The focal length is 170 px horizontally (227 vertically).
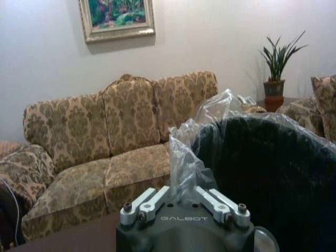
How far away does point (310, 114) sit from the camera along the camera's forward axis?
124.4cm

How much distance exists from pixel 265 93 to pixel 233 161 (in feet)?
7.998

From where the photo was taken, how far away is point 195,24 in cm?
218.3

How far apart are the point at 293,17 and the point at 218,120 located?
3.079 metres

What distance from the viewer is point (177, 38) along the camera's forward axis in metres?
2.152

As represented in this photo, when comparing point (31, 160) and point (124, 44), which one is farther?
point (124, 44)

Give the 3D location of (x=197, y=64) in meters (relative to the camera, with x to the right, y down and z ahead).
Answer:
(0.368, -0.621, 2.258)

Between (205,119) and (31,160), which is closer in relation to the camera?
(205,119)

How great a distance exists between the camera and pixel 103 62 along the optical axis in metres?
1.977

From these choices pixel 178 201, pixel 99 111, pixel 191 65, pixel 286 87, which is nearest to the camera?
pixel 178 201

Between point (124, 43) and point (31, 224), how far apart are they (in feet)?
5.097

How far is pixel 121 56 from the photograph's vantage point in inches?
79.51

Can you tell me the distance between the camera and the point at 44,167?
151.0 cm

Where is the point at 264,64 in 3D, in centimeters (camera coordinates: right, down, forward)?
(140.7, -69.5, 251.5)

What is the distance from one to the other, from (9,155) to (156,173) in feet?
3.986

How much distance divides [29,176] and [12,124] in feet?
2.780

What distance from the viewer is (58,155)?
164.5cm

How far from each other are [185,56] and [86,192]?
1.631m

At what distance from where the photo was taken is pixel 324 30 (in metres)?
2.679

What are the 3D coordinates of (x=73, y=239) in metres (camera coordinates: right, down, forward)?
(-0.433, 0.383, 0.765)

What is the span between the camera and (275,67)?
7.468 ft

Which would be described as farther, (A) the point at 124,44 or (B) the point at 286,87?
(B) the point at 286,87

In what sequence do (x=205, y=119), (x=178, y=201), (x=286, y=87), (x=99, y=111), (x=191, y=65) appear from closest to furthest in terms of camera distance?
(x=178, y=201)
(x=205, y=119)
(x=99, y=111)
(x=191, y=65)
(x=286, y=87)
